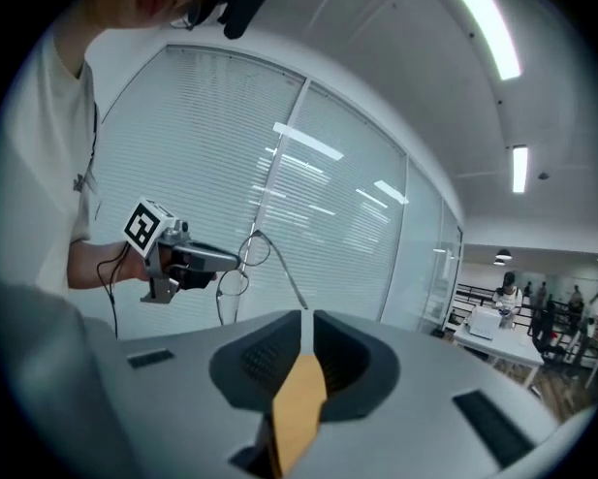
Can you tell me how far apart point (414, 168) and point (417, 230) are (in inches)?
25.43

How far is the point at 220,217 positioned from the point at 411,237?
1522mm

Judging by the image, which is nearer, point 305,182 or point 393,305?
point 305,182

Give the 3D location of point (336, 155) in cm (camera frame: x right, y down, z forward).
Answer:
(22.7, -51.3, 80.4)

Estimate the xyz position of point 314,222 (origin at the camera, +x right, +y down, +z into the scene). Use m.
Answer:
(0.083, -0.091, 0.773)

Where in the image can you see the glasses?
[250,250]

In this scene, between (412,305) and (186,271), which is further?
(412,305)

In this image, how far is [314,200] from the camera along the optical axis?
0.766 meters

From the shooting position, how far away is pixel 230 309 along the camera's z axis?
64.1 centimetres

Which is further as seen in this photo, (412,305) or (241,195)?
(412,305)

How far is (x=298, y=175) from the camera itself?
0.720m

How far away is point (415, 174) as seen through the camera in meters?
1.172

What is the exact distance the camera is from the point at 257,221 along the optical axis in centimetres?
66.2

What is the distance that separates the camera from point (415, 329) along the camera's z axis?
148.8 cm

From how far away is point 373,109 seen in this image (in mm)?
892

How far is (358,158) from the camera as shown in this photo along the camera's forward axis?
2.858 ft

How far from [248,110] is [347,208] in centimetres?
79.3

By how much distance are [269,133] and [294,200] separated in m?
0.380
